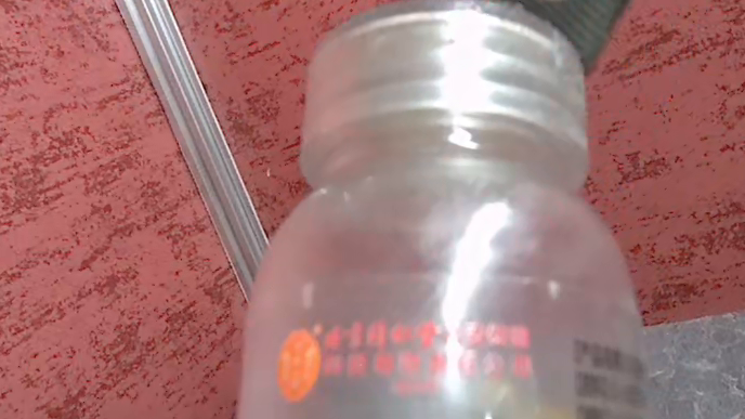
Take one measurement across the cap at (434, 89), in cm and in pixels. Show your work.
Actual size ≈ 3.5 cm
Edges: (308, 89), (584, 89)
Size in the image = 584 - 308 = 276 px
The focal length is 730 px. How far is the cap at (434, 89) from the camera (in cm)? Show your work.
Depth = focal length · actual size / size in the image = 730 · 3.5 / 276 = 9.3 cm
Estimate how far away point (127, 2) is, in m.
0.704
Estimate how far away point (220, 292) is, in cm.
75.0
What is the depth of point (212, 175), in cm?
75.2
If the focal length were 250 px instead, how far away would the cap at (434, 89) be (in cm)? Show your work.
Depth = focal length · actual size / size in the image = 250 · 3.5 / 276 = 3.2 cm
